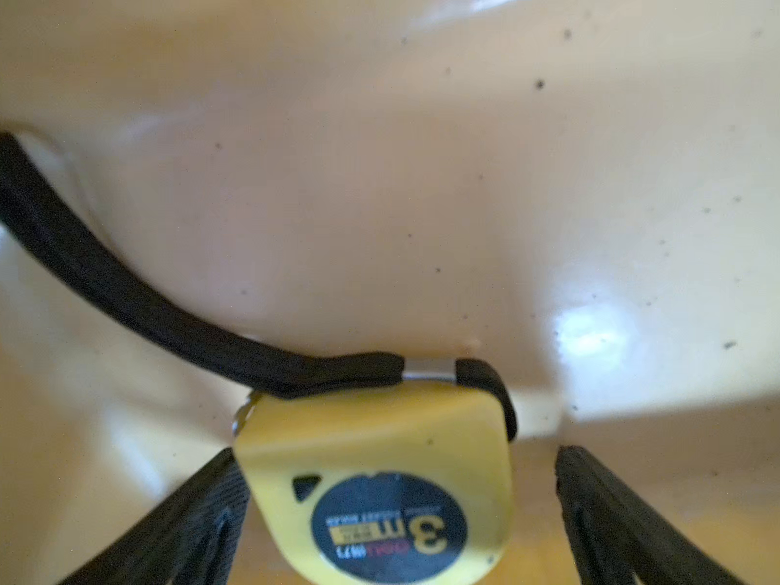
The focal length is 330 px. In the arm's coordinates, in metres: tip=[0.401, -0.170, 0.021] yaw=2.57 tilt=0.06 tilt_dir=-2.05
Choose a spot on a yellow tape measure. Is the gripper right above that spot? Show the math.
Yellow tape measure: at (379, 486)
Spot straight below the gripper: (394, 470)
Offset right in the picture: about -0.004 m
Offset up in the picture: about 0.015 m, after correcting for the viewing angle (in raw pixels, the point is below the landing spot)
Picture right, in the arm's axes = (cos(yaw), sin(yaw)) = (cos(2.57), sin(2.57)) = (-0.841, 0.541)
Picture up, in the arm's axes = (-sin(yaw), cos(yaw)) = (-0.541, -0.841)
Move = offset right * picture right + offset up * picture up = -0.004 * (-0.841, 0.541) + 0.015 * (-0.541, -0.841) = (-0.005, -0.015) m
New position = tip + move = (0.401, -0.170) + (-0.005, -0.015) = (0.396, -0.185) m
Length of the move = sqrt((-0.005)^2 + (-0.015)^2) = 0.016 m
Lined up (within 0.02 m)? 0.016 < 0.02, so yes
